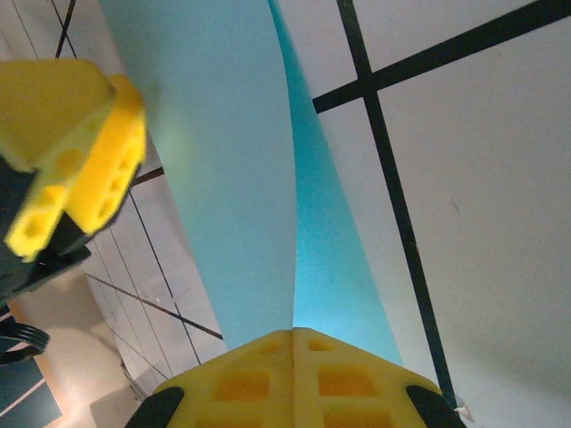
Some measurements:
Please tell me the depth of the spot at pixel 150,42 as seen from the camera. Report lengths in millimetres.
That's 142 millimetres.

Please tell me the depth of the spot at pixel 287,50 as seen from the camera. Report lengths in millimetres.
That's 93 millimetres.

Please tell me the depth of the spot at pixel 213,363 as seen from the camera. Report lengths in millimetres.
That's 73 millimetres.

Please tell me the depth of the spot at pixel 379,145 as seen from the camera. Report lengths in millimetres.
That's 84 millimetres.

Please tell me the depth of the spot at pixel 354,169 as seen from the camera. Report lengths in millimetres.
That's 91 millimetres.

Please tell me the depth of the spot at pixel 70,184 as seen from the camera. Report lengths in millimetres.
That's 117 millimetres.

